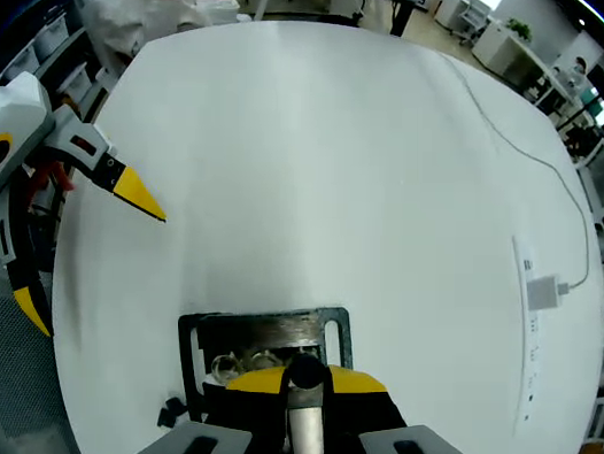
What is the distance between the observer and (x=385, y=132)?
26.0cm

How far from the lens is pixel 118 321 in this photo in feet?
0.533

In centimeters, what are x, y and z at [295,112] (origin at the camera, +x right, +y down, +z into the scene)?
(-0.7, -13.1, 25.6)

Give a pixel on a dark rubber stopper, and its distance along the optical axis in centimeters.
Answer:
(306, 372), 10.5 centimeters

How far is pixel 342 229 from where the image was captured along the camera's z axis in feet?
0.698

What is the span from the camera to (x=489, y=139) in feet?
0.975

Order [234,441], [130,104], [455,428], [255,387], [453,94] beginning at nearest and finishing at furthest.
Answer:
1. [234,441]
2. [255,387]
3. [455,428]
4. [130,104]
5. [453,94]

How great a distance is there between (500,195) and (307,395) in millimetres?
341

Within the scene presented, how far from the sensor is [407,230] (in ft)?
0.721

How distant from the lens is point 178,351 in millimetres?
163

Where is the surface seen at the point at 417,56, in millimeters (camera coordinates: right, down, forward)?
(225, -344, 356)

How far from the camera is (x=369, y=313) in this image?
19.0 centimetres

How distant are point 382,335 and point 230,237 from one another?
15.5 cm

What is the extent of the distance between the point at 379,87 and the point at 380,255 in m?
0.242

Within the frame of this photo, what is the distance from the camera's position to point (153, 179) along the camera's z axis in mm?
212

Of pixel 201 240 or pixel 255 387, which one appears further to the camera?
pixel 201 240

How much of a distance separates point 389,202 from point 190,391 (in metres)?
0.248

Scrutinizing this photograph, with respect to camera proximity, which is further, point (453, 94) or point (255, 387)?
point (453, 94)
